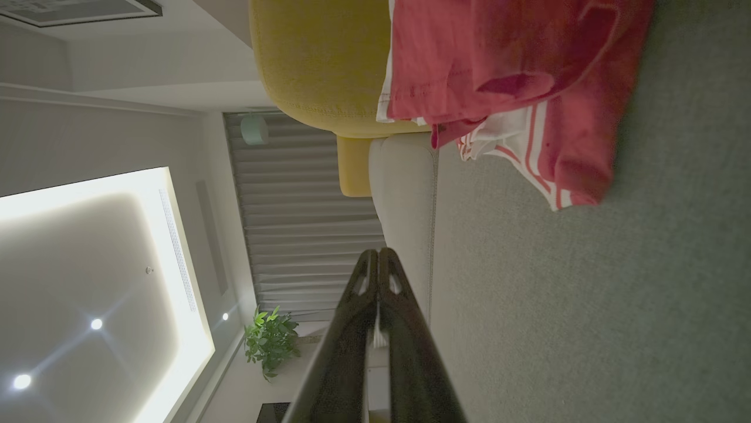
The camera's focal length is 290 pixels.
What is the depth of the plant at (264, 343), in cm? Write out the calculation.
Physical size ≈ 60.8 cm
Edge pixels: (245, 345), (295, 341)
Size in pixels = √((295 - 245)² + (345 - 341)²) = 50 px
Distance = focal length · physical size / size in pixels = 290 · 60.8 / 50 = 352.6 cm
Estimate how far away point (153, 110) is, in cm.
257.5
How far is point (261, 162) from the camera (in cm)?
375.6
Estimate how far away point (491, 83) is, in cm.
11.3
